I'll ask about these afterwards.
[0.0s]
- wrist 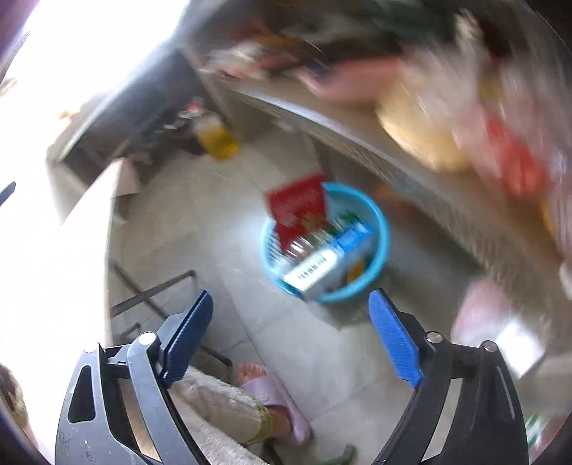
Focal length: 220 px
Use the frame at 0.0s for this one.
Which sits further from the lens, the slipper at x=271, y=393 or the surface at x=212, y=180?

the surface at x=212, y=180

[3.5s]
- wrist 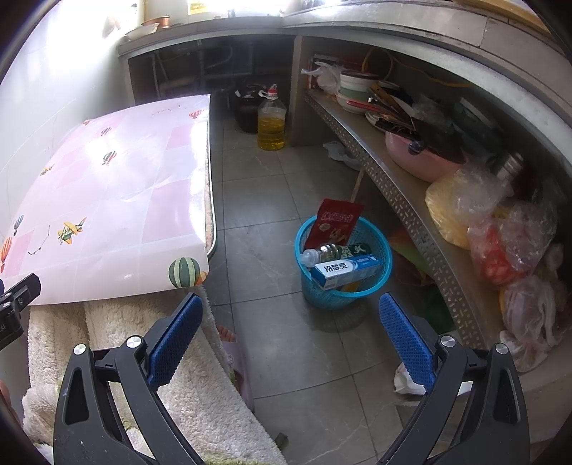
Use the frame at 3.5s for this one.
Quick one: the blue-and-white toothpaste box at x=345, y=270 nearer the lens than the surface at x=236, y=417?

no

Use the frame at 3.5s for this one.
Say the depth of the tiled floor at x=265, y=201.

93.2cm

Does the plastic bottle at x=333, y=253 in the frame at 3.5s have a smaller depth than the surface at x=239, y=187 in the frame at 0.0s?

yes

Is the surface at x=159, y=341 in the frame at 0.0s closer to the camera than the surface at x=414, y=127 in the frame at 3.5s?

yes

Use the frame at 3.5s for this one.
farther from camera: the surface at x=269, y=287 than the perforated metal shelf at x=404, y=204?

yes

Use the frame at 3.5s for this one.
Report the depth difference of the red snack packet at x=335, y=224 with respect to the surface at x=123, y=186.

31.1cm

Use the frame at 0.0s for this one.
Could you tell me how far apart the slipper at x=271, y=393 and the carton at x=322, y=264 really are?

34.3cm

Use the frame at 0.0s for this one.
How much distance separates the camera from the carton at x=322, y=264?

37.6cm

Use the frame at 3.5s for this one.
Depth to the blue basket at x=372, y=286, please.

50.9cm

